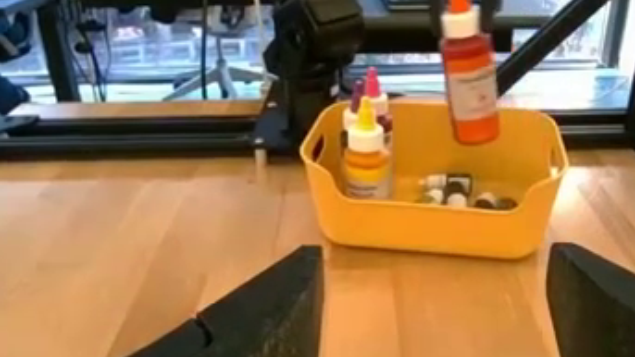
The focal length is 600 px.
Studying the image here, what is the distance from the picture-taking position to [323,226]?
48.6cm

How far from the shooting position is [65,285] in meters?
0.47

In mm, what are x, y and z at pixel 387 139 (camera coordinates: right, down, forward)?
(58, -31, 480)

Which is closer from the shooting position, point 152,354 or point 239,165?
point 152,354

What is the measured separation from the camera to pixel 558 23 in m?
0.57

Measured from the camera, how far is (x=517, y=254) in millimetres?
456

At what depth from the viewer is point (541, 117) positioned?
0.50 metres

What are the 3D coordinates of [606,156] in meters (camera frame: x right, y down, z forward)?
(0.311, -0.024, 0.619)

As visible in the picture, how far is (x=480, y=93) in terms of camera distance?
1.350 ft

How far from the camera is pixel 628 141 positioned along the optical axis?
63.1cm

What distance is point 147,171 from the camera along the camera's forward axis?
633mm

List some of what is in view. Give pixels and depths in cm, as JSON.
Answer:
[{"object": "orange dropper bottle", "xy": [473, 86], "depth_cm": 41.0}]

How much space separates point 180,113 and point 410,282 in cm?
40.3

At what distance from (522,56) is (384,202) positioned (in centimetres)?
25.8

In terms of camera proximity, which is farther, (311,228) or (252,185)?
(252,185)

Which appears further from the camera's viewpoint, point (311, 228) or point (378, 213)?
point (311, 228)

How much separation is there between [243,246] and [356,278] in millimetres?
102

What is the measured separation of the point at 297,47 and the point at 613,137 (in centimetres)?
35.8
